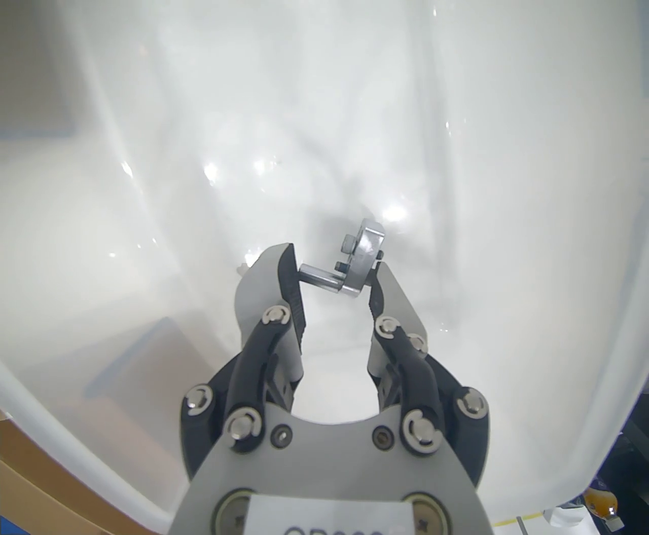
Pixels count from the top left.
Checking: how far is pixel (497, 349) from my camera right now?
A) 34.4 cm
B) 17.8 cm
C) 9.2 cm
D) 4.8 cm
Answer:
B
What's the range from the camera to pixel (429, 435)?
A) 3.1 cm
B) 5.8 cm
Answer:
B
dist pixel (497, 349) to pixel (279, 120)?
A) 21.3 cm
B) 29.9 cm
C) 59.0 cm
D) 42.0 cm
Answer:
A
